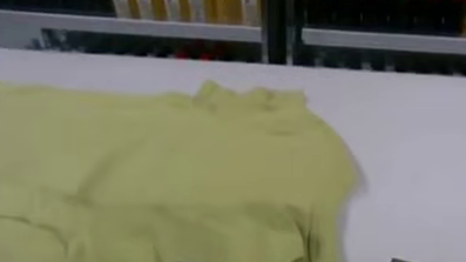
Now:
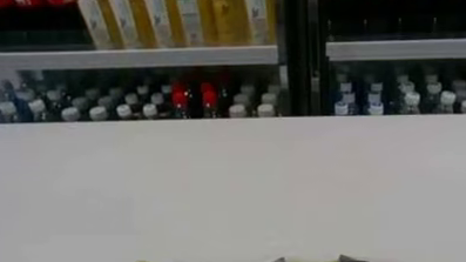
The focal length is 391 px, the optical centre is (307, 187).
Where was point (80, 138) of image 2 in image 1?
[117, 64]
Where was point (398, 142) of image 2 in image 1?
[314, 81]
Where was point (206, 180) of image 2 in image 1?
[194, 89]
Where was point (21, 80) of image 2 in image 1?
[48, 40]
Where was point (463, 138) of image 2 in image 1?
[354, 82]
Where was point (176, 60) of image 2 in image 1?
[182, 32]
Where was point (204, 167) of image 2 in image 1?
[194, 84]
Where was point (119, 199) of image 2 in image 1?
[143, 94]
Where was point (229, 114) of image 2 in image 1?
hidden
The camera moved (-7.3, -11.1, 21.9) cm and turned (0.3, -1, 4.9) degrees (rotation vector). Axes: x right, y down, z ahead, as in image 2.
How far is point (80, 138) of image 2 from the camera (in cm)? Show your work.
Same point in image 1: (117, 64)
Lens distortion: small
With the camera's turn undone = (117, 64) rotated by (-0.3, 1, -4.9) degrees = (116, 83)
Disparity in y = 83 - 138 = -55 px
Pixels from centre = 83 - 187 = -104 px
Depth = (focal length × move down - pixels from centre × move ahead) / disparity = (391 × (-11.1) - (-104) × 21.9) / (-55) = (-4340.1 - (-2277.6)) / (-55) = -2062.5 / (-55) = 37.5 cm
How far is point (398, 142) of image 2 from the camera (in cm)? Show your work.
Same point in image 1: (314, 81)
Lens distortion: small
With the camera's turn undone = (314, 81) rotated by (-0.3, 1, -4.9) degrees = (312, 83)
Disparity in x = 312 - 398 = -86 px
Pixels from centre = 312 - 307 = 5 px
Depth = (focal length × move right - pixels from centre × move ahead) / disparity = (391 × (-7.3) - 5 × 21.9) / (-86) = (-2854.3 - 109.5) / (-86) = -2963.8 / (-86) = 34.5 cm
